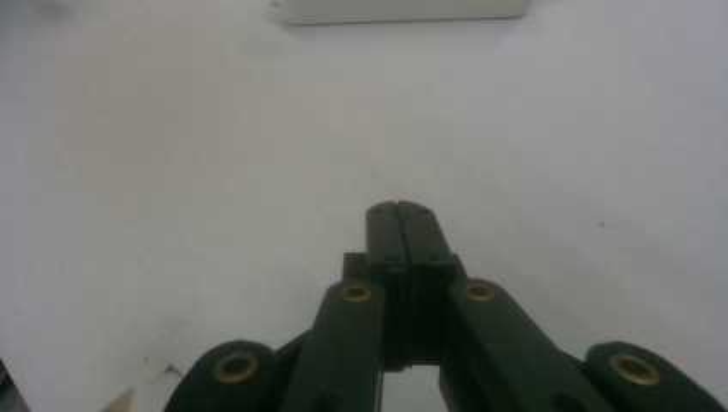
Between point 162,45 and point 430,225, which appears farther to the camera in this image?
point 162,45

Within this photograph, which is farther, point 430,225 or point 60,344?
point 60,344

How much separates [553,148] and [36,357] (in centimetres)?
25.8

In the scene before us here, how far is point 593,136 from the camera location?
203 millimetres

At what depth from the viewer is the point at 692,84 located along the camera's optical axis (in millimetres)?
220

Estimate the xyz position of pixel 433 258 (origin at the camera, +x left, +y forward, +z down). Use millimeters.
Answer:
(-16, 84, 12)

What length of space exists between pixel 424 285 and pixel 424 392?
0.282 feet

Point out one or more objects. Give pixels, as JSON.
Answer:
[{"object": "power strip", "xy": [404, 9]}]

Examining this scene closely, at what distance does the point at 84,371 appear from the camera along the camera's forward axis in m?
0.149

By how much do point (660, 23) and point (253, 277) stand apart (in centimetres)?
30.1

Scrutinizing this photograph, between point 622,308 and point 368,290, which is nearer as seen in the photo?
point 368,290

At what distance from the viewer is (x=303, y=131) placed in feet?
0.677

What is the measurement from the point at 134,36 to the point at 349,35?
14.3 centimetres

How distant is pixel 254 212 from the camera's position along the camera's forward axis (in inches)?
7.21

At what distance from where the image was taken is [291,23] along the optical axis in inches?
9.71

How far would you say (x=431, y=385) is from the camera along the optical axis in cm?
14.7

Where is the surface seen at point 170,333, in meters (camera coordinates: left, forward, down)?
(0.081, 0.156, 0.054)

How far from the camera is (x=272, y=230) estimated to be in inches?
7.01
